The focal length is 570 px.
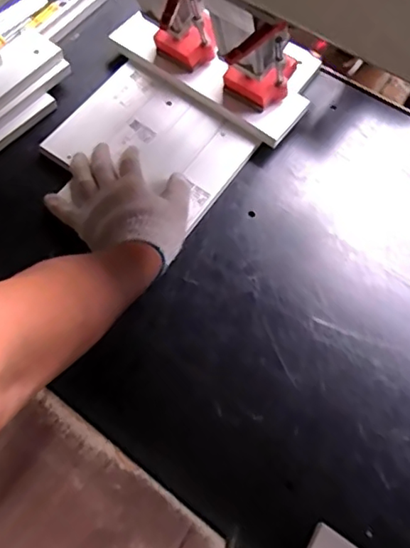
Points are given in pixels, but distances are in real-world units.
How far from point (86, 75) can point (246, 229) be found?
32.3 centimetres

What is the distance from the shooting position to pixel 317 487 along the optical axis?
56.9 centimetres

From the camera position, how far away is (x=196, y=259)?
64.9 centimetres

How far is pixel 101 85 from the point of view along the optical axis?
2.355 feet

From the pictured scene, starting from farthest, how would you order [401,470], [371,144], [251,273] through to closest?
[371,144]
[251,273]
[401,470]

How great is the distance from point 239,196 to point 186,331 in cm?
18.1

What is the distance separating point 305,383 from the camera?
60.3 cm

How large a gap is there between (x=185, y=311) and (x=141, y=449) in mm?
141

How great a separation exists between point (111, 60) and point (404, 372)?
537mm

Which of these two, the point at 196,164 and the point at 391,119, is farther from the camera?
the point at 391,119

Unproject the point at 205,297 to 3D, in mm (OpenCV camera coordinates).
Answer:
(0, 23, 630)

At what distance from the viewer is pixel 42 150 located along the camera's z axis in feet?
2.26

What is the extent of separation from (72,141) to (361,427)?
1.479ft

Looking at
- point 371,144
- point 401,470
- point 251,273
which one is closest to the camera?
point 401,470

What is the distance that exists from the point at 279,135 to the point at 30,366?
17.22 inches

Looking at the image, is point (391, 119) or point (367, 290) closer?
point (367, 290)

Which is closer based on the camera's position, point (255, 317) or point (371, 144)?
point (255, 317)

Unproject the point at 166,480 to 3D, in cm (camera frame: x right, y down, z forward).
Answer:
(-3.8, 19.2, 57.2)

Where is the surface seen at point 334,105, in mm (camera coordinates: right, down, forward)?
(174, -226, 753)

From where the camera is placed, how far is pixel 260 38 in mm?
511

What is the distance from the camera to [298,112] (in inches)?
27.63

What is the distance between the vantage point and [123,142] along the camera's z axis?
68.6cm

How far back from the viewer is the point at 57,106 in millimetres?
715
